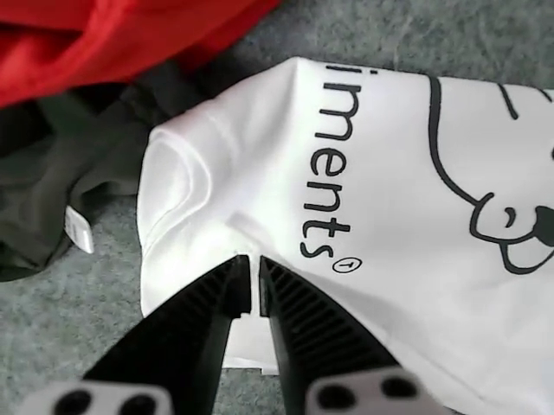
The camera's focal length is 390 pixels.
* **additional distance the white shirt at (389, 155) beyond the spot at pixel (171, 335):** 4.3 cm
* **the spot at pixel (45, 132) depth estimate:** 13.9 cm
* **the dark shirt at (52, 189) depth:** 14.5 cm
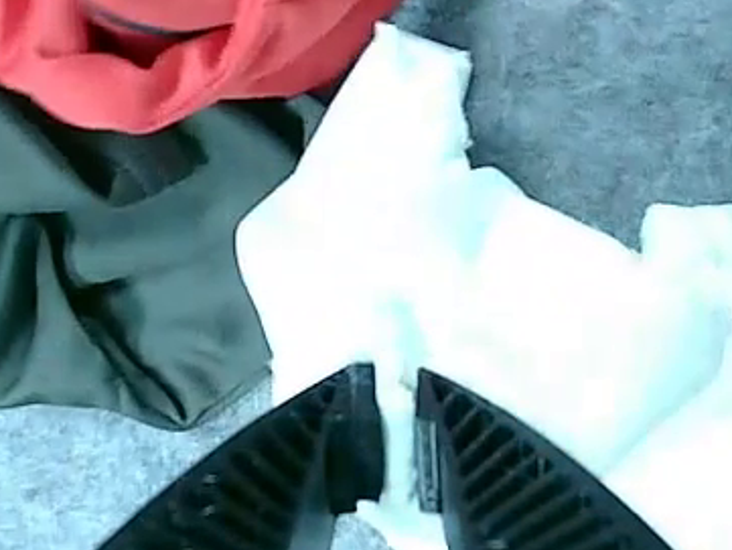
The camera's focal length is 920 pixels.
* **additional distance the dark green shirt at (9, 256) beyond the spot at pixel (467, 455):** 14.2 cm
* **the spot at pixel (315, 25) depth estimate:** 19.8 cm
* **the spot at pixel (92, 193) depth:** 21.8 cm
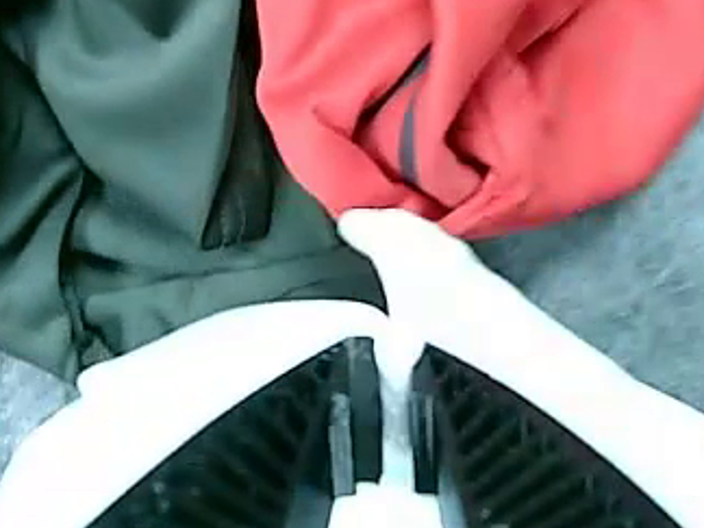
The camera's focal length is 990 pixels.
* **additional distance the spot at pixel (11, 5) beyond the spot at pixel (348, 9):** 4.5 cm
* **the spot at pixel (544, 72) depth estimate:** 26.5 cm
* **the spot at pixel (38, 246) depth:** 26.7 cm
